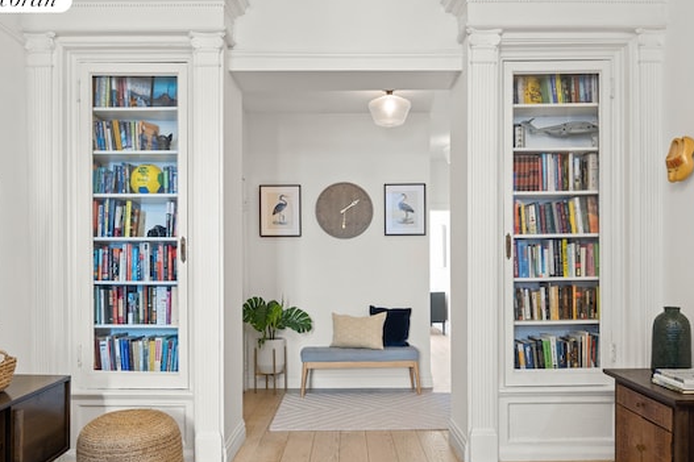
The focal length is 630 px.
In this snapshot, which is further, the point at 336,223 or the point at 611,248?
the point at 336,223

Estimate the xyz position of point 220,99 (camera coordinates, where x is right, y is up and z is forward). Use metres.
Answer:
(-0.71, 0.74, 3.57)

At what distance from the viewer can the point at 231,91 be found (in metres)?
3.84

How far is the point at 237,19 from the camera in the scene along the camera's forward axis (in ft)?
12.4

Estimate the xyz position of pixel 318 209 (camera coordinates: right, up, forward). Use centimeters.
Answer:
(-28, 20, 601)

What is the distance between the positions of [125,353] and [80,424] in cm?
47

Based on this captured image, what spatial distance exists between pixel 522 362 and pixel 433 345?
538 centimetres

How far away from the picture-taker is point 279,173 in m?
6.05

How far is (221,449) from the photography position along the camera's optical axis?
11.6 feet

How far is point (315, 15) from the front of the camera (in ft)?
12.4

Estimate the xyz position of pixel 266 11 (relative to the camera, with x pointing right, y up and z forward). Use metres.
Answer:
(-0.48, 1.31, 3.79)

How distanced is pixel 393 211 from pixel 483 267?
2.49 meters

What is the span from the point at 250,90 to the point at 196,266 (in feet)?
4.30

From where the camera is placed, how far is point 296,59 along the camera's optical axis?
147 inches

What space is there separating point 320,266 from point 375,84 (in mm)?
2373

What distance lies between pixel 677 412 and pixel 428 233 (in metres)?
3.51

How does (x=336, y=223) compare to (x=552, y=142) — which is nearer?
(x=552, y=142)

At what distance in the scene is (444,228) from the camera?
427 inches

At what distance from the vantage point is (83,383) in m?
3.62

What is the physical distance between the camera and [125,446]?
9.75 ft
